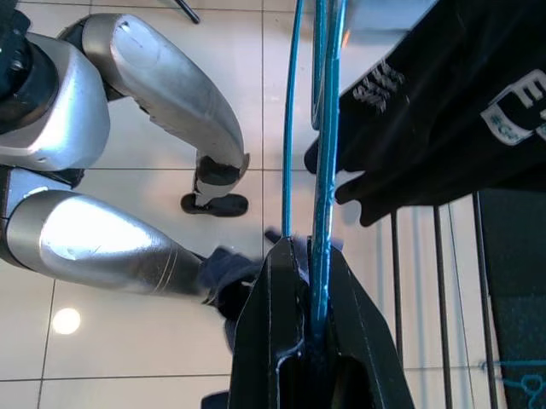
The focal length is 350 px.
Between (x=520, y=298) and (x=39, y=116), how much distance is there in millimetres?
1055

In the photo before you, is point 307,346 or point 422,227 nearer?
point 307,346

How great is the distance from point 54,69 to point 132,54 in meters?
0.081

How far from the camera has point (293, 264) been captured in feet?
0.274

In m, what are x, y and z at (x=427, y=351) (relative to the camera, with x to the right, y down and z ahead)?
(0.367, 0.362, 0.806)

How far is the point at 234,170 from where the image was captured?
580 millimetres

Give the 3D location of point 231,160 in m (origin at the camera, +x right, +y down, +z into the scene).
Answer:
(-0.067, -0.062, 0.545)

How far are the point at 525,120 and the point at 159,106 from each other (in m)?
0.405

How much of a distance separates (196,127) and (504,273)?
867 mm

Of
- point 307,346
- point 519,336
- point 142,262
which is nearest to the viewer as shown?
point 307,346

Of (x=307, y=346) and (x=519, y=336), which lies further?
(x=519, y=336)

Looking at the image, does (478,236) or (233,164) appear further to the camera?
(478,236)

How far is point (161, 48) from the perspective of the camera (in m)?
0.362

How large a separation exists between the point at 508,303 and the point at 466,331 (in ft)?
0.480

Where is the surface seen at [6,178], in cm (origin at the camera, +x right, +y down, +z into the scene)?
(-22.7, -1.8, 28.8)

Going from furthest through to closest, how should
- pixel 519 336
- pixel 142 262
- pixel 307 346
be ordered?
1. pixel 519 336
2. pixel 142 262
3. pixel 307 346

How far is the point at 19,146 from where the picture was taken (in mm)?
264

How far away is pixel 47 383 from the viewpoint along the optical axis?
29.08 inches

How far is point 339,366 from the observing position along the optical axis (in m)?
0.062

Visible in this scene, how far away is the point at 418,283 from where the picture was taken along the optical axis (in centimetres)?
84.4

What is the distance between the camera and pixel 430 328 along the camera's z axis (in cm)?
81.9

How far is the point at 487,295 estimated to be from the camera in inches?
33.72

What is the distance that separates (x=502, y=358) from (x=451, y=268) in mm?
243
